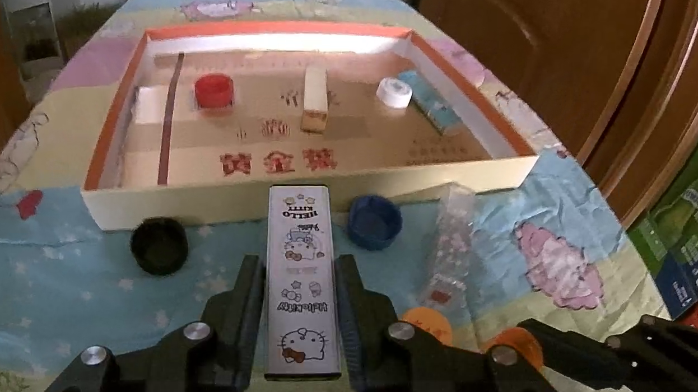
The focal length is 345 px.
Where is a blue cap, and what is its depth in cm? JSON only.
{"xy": [374, 221], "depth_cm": 18.8}
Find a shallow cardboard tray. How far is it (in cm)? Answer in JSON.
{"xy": [229, 196], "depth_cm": 17.2}
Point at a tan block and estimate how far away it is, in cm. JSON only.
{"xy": [314, 99], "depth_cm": 24.3}
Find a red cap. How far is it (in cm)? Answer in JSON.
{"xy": [214, 91], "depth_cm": 24.6}
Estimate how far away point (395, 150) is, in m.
0.245
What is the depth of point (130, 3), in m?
0.491
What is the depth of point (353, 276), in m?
0.106
